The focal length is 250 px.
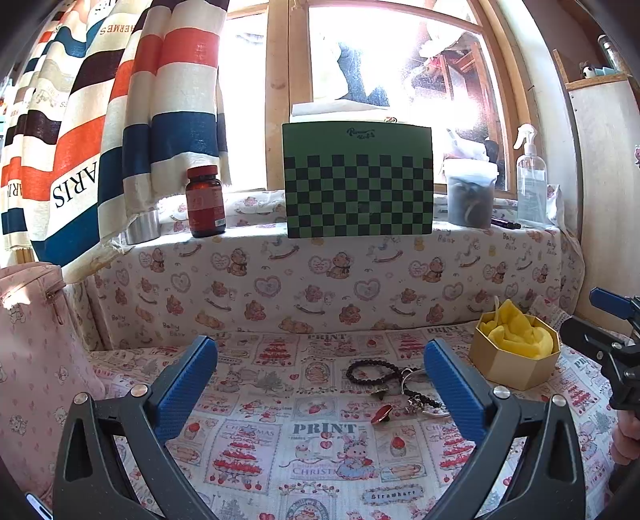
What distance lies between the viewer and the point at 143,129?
206 mm

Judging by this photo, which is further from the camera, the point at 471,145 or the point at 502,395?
the point at 471,145

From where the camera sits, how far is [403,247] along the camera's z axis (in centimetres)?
30.0

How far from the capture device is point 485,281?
31.8 cm

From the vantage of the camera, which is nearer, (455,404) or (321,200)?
(455,404)

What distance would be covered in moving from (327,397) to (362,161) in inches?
9.64

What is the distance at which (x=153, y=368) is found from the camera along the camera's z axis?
252 mm

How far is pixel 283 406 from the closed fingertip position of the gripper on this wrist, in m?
0.127

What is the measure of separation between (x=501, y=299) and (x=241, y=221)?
459 millimetres

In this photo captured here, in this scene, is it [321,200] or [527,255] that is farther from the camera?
[527,255]

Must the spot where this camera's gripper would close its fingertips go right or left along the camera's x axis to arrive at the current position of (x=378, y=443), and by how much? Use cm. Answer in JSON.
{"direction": "right", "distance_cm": 4.8}

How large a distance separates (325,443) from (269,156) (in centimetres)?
43.9

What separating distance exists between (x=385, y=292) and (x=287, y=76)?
0.435m

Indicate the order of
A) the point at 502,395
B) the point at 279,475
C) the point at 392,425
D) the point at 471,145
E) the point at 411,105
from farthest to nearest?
1. the point at 411,105
2. the point at 471,145
3. the point at 392,425
4. the point at 279,475
5. the point at 502,395

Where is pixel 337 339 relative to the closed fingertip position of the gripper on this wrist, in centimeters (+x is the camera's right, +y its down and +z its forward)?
(2.7, 6.4, 19.5)

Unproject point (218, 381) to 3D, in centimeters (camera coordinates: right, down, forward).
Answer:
(-11.2, 12.7, 23.7)

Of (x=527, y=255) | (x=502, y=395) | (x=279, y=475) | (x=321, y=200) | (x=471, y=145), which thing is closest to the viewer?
(x=502, y=395)

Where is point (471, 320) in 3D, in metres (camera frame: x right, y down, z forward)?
(0.249, 0.086, 0.339)

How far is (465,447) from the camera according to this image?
0.435 ft

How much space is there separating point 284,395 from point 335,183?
227mm

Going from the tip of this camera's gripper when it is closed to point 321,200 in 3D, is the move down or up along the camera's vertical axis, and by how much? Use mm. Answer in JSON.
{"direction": "up", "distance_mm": 108}

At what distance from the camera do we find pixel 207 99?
253 millimetres

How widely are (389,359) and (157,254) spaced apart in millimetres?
342

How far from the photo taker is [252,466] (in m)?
0.133

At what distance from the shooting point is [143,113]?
0.652 feet

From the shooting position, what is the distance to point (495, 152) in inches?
23.76

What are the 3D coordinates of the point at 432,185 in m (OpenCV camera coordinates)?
(0.132, -0.095, 0.254)
